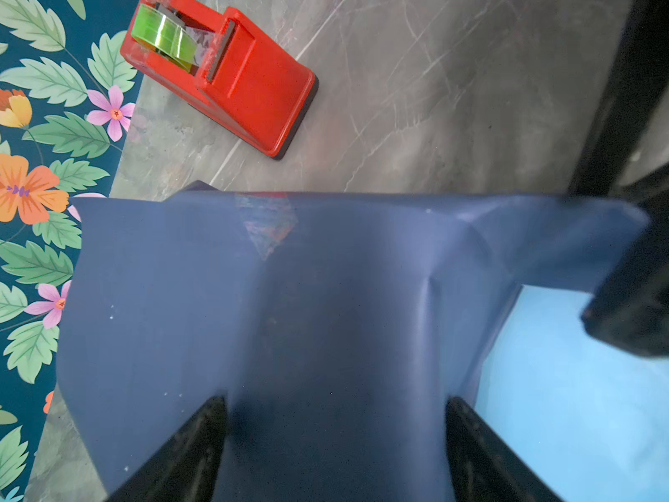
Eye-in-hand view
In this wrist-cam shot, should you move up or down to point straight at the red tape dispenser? Go up.
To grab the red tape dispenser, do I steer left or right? The answer is left.
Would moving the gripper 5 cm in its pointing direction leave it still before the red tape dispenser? yes
